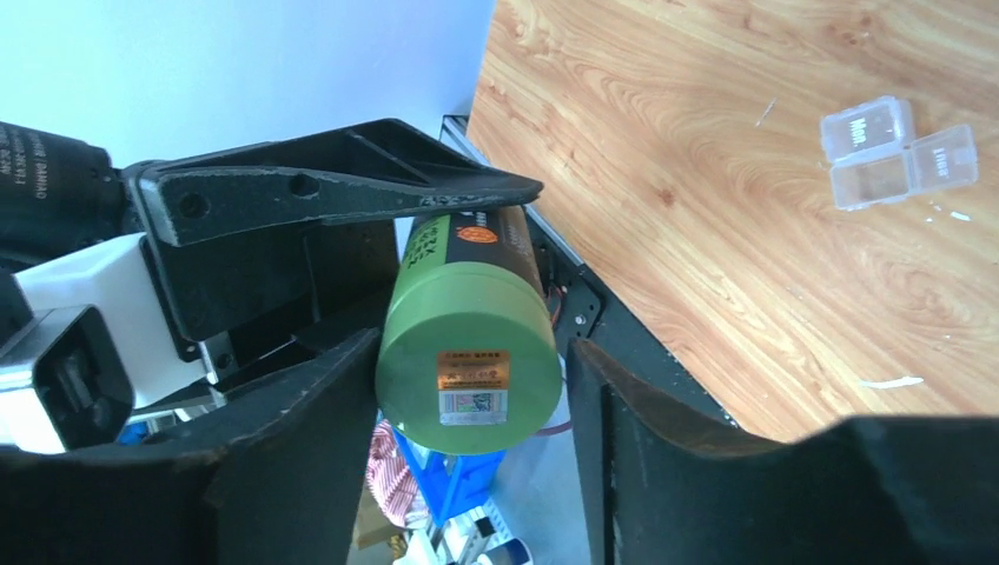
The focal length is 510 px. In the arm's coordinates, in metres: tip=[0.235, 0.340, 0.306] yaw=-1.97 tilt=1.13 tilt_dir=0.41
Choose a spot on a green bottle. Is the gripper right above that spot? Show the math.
Green bottle: pixel (469, 371)
Spot straight below the gripper: (894, 253)
Offset right in the image ≈ 0.016 m, after correcting for the viewing angle (in raw pixels, the point is left of the landing spot)
Offset up in the image ≈ -0.002 m
Image right, in the arm's axes = (cos(yaw), sin(yaw)) = (cos(-1.97), sin(-1.97)) = (-0.389, -0.921)
Image up, in the arm's axes = (-sin(yaw), cos(yaw)) = (0.921, -0.389)
Move = offset right × image right + offset up × image up = 0.016 × (-0.389, -0.921) + (-0.002) × (0.921, -0.389) = (-0.008, -0.014) m
New position = tip + move = (0.235, 0.340) + (-0.008, -0.014) = (0.227, 0.326) m
Distance to move = √((-0.008)² + (-0.014)²) = 0.016 m
Lined up (within 0.02 m)? 0.016 < 0.02, so yes
